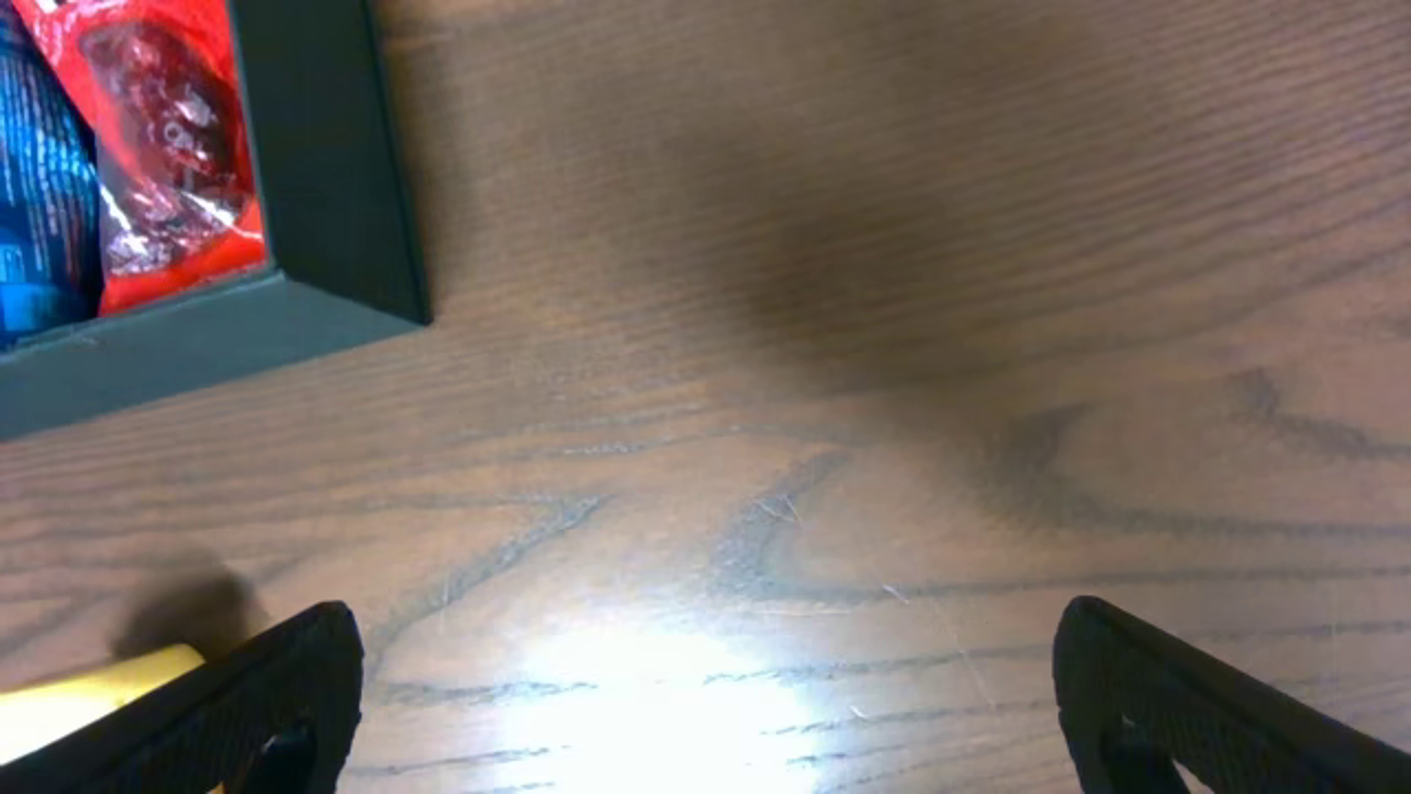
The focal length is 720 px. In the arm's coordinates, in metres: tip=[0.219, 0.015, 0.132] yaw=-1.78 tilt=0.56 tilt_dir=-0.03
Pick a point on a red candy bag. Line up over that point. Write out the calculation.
Red candy bag: pixel (139, 54)
Going straight down, the gripper lands at: (749, 553)
Gap right in the image ≈ -0.192 m
Gap up in the image ≈ 0.159 m
Image right, in the arm's axes = (cos(yaw), sin(yaw)) = (cos(-1.78), sin(-1.78)) = (-0.208, -0.978)
Image up, in the arm's axes = (-sin(yaw), cos(yaw)) = (0.978, -0.208)
Move = gap right × image right + gap up × image up = -0.192 × (-0.208, -0.978) + 0.159 × (0.978, -0.208) = (0.195, 0.155) m
Target = tip + move = (0.219, 0.015) + (0.195, 0.155) = (0.414, 0.170) m
Distance to move = √(0.195² + 0.155²) = 0.249 m
Lined up to begin with (within 0.02 m)? 0.249 ≥ 0.02, so no
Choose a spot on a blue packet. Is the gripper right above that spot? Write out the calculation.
Blue packet: pixel (51, 276)
Going straight down, the gripper lands at: (749, 553)
Gap right in the image ≈ -0.238 m
Gap up in the image ≈ 0.093 m
Image right, in the arm's axes = (cos(yaw), sin(yaw)) = (cos(-1.78), sin(-1.78)) = (-0.208, -0.978)
Image up, in the arm's axes = (-sin(yaw), cos(yaw)) = (0.978, -0.208)
Move = gap right × image right + gap up × image up = -0.238 × (-0.208, -0.978) + 0.093 × (0.978, -0.208) = (0.140, 0.213) m
Target = tip + move = (0.219, 0.015) + (0.140, 0.213) = (0.359, 0.228) m
Distance to move = √(0.140² + 0.213²) = 0.255 m
Lined up (within 0.02 m)? 0.255 ≥ 0.02, so no
